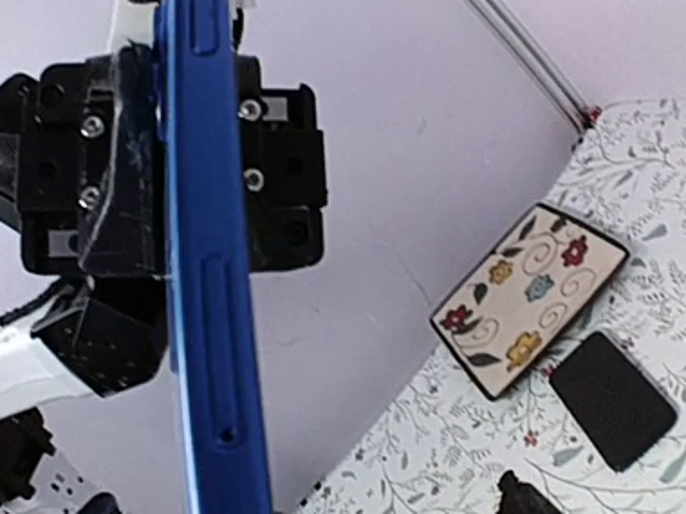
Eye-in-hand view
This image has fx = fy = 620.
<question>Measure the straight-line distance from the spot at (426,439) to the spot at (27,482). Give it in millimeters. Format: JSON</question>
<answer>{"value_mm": 419}</answer>
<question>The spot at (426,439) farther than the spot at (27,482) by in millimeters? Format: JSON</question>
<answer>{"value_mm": 239}</answer>
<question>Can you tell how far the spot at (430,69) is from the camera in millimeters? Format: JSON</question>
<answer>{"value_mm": 791}</answer>
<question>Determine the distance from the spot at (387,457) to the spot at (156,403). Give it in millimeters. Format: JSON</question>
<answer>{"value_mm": 293}</answer>
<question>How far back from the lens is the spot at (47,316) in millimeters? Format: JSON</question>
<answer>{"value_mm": 301}</answer>
